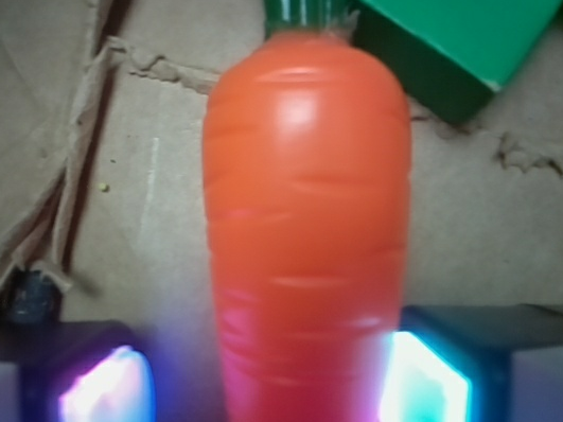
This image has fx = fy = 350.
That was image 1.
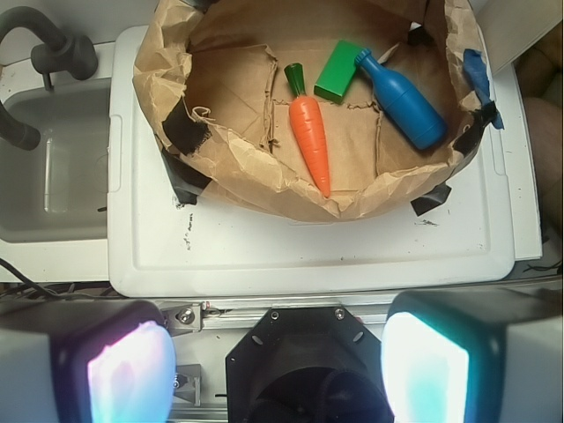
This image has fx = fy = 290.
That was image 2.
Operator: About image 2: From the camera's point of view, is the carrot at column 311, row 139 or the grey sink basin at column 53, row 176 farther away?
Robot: grey sink basin
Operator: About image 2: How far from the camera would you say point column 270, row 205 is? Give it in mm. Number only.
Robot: 185
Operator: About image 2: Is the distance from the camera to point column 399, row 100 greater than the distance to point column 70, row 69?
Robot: no
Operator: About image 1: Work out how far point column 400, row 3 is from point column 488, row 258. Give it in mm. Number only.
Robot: 55
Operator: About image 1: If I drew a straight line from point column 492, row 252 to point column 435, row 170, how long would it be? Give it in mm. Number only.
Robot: 22
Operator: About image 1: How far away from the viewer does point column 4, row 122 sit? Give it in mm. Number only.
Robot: 72
